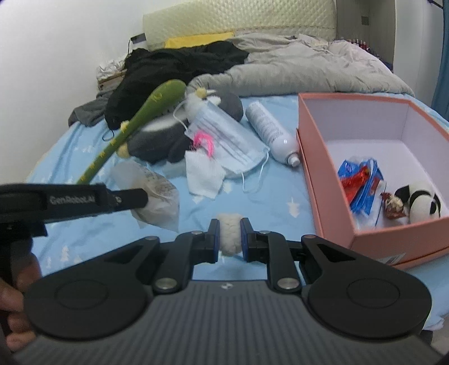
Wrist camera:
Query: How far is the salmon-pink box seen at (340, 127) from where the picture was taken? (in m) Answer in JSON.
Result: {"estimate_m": 0.423}
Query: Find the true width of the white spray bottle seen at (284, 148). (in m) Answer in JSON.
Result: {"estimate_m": 0.052}
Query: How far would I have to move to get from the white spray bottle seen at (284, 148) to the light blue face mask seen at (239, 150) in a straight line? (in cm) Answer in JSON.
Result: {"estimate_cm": 9.6}
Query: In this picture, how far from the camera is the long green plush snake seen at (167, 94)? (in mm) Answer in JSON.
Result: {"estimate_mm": 432}
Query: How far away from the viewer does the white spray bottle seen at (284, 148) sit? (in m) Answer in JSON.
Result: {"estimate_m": 0.389}
